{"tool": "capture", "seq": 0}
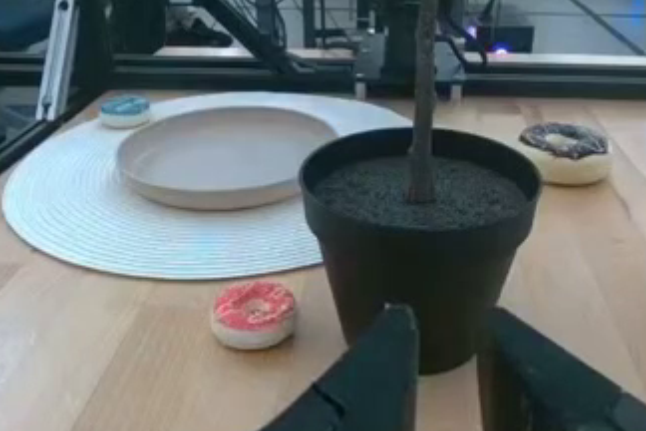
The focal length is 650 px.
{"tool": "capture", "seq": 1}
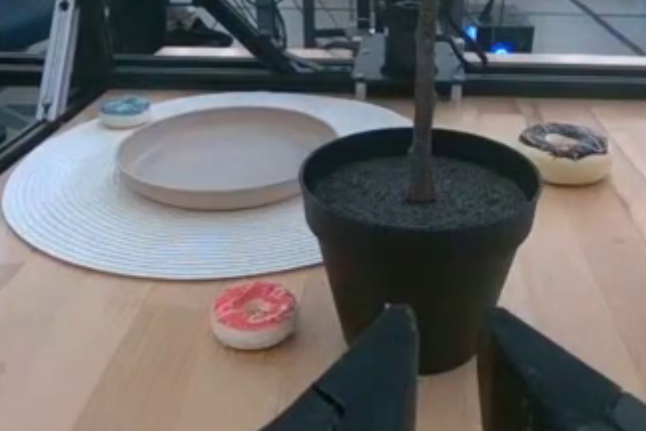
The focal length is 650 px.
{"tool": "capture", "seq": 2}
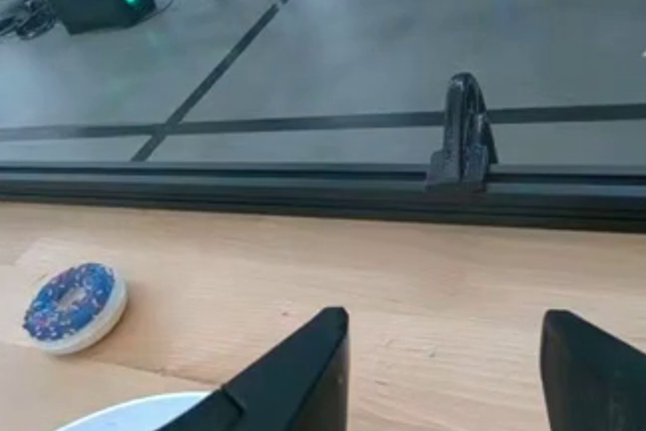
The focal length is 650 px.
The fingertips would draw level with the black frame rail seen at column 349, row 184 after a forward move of 21.2 centimeters.
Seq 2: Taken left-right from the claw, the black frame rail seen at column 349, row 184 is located 3.1 centimeters to the left.
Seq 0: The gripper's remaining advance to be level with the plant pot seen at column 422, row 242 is 16.6 centimeters.
